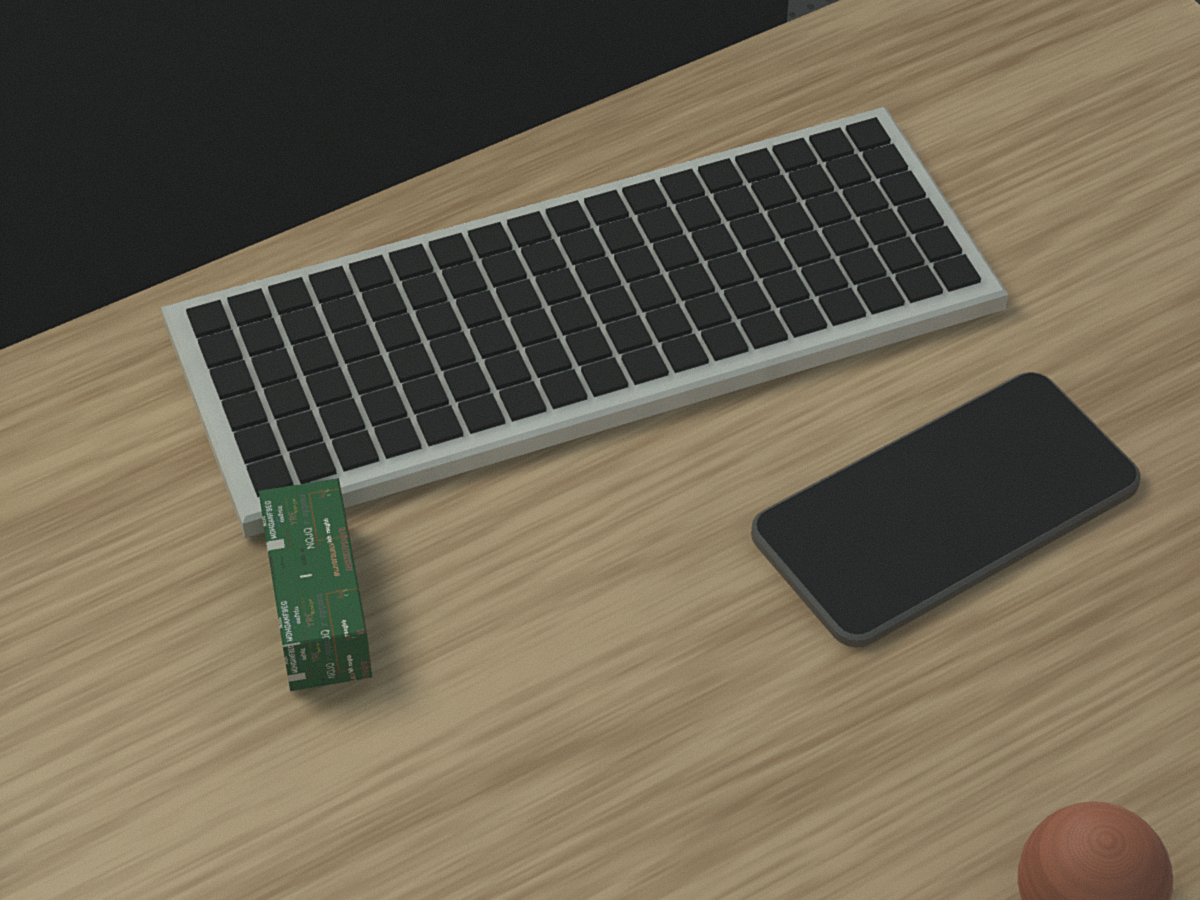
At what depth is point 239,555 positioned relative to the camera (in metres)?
1.078

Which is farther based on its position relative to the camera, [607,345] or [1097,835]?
[607,345]

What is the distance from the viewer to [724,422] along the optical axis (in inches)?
44.24

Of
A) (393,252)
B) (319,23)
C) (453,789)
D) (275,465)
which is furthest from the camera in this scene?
(319,23)

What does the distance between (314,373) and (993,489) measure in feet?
0.979

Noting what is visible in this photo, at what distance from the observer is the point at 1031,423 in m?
1.113

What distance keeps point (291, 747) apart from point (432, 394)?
0.177 metres

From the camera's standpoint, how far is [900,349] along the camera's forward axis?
1.150 meters

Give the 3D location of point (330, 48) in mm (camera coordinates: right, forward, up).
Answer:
(-159, 1512, 237)

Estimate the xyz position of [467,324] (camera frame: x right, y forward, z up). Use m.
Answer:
(-0.059, 1.136, 0.056)

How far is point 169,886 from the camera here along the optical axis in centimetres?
98.0

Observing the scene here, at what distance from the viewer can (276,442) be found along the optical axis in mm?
1094

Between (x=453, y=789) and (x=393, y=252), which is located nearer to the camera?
(x=453, y=789)

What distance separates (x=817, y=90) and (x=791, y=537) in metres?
0.280

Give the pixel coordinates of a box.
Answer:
(315, 585)

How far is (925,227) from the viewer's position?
1.175m

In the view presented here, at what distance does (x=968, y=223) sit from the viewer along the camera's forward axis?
3.933ft

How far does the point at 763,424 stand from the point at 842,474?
48 mm
